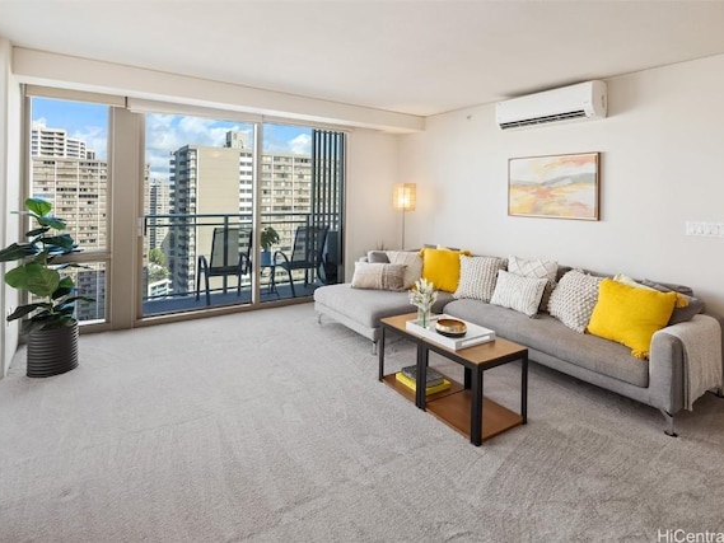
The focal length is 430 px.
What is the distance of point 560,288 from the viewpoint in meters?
3.56

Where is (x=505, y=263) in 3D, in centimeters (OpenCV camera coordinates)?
(141, -8, 429)

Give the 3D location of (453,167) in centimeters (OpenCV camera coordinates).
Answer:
(109, -125, 519)

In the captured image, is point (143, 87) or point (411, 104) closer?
point (143, 87)

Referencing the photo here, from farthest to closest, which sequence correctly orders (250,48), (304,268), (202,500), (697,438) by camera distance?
1. (304,268)
2. (250,48)
3. (697,438)
4. (202,500)

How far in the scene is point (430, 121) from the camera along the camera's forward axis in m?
5.48

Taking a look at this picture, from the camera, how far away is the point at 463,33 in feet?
9.25

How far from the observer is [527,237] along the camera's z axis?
14.6 ft

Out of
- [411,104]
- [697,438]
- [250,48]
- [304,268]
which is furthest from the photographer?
[304,268]

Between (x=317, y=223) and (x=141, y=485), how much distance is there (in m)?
4.13

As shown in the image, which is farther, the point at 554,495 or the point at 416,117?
the point at 416,117

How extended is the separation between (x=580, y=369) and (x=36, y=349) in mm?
3935

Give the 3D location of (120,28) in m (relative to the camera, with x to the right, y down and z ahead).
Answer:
(-1.60, -1.61, 2.84)

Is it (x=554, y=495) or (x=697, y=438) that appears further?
(x=697, y=438)

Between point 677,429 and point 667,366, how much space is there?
1.42 feet

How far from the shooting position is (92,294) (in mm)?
4314

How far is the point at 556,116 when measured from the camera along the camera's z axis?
388 cm

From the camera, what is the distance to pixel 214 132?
15.9 feet

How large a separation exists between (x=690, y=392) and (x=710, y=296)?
98 centimetres

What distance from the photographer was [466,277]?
4.33m

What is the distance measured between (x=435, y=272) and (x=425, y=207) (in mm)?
1347

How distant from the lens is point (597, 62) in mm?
3333

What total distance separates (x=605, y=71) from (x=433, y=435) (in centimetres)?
318
